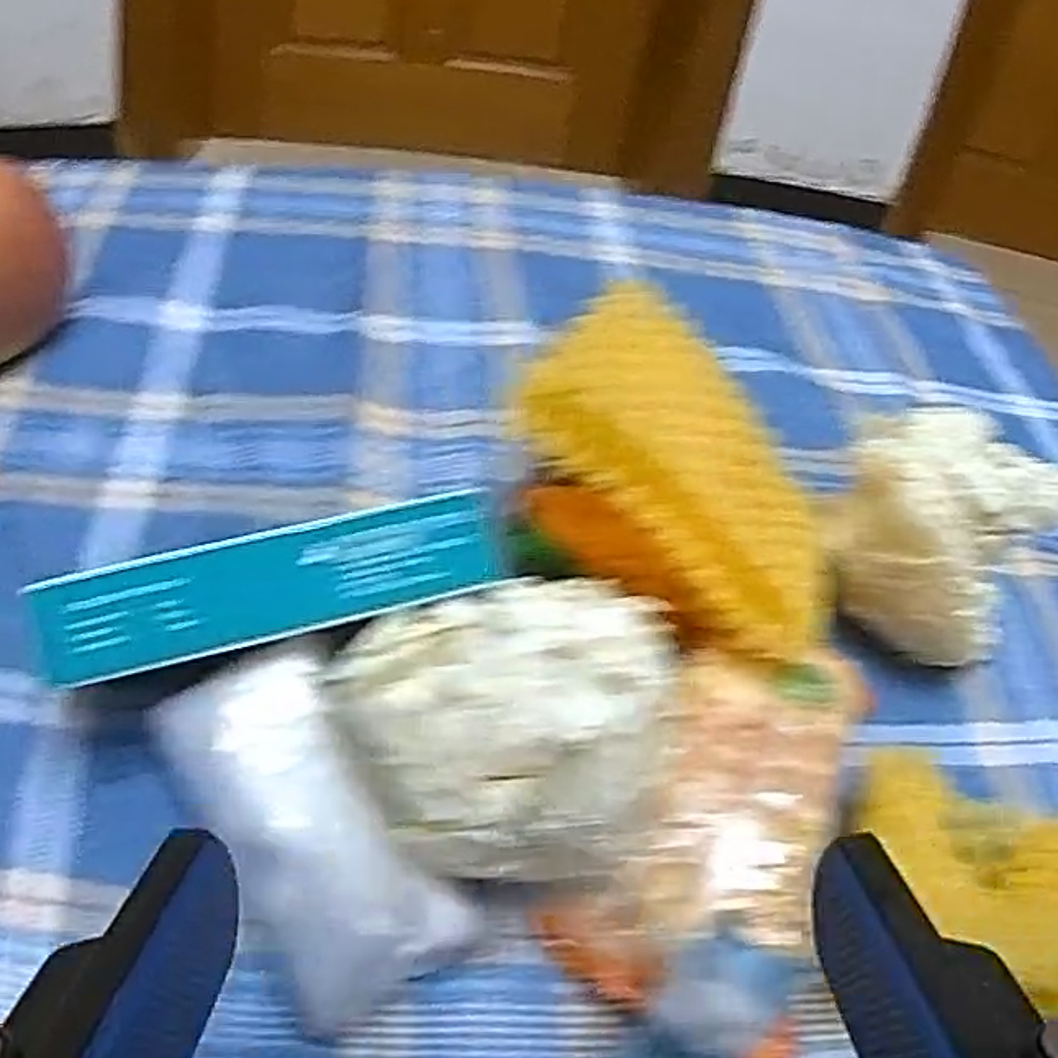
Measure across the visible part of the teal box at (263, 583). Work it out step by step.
True size ≈ 1.9 cm
Endpoints: (253, 534), (276, 637)
Size in pixels = sqrt((276 - 253)^2 + (637 - 534)^2) = 106 px
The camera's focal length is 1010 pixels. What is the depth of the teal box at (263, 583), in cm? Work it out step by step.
Distance from the camera = focal length * true size / size in pixels = 1010 * 1.9 / 106 = 18.1 cm
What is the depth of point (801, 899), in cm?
17.5
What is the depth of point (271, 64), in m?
1.548
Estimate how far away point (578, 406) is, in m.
0.195
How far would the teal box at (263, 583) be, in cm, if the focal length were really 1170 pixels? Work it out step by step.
Distance from the camera = focal length * true size / size in pixels = 1170 * 1.9 / 106 = 21.0 cm
